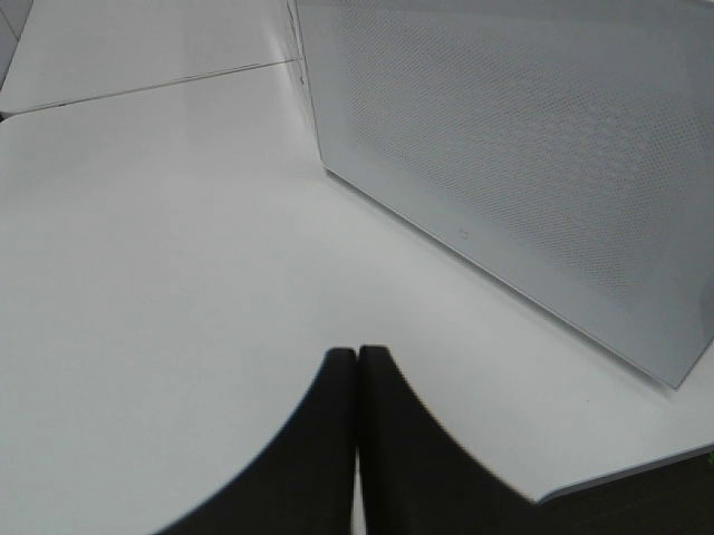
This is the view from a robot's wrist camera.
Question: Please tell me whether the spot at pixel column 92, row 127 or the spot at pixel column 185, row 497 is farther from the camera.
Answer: The spot at pixel column 92, row 127

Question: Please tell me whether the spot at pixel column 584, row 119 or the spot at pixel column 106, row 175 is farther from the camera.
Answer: The spot at pixel column 106, row 175

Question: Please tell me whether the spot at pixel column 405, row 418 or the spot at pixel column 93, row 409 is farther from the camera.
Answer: The spot at pixel column 93, row 409

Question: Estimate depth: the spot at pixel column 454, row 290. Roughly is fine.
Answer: 44 cm

